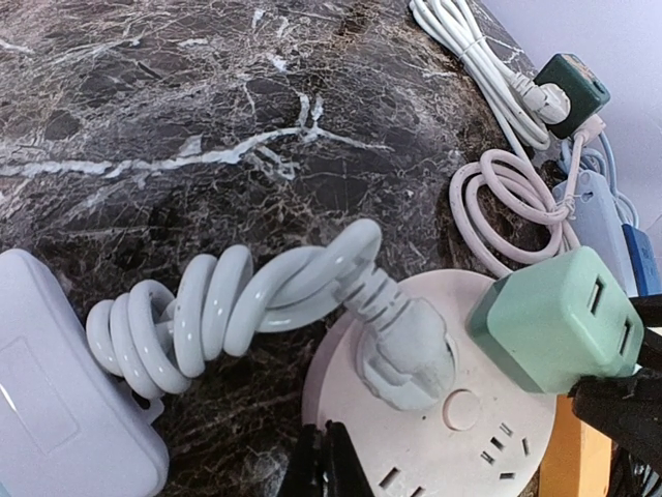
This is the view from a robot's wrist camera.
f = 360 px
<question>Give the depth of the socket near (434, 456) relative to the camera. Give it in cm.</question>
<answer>9.9 cm</answer>
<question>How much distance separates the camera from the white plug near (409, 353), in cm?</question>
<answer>8.7 cm</answer>
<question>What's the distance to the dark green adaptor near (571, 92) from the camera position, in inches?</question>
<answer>8.9 in</answer>
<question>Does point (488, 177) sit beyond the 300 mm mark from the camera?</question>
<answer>No</answer>
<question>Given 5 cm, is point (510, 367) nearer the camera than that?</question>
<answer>No</answer>
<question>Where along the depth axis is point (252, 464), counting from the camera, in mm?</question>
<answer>108 mm</answer>
